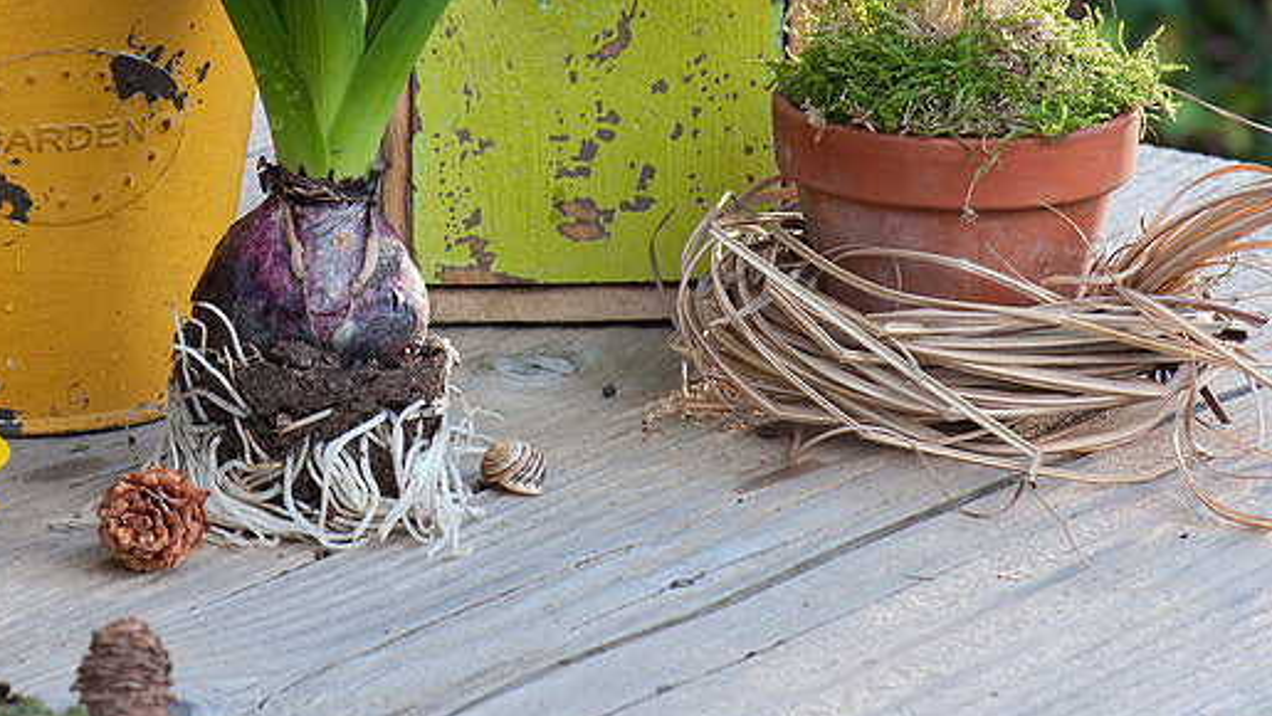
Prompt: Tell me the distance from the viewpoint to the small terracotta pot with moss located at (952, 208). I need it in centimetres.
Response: ~110.1 centimetres.

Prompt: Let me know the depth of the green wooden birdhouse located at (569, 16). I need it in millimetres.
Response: ~1190 millimetres.

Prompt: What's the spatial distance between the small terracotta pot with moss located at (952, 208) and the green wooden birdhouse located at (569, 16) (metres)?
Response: ~0.143 metres.

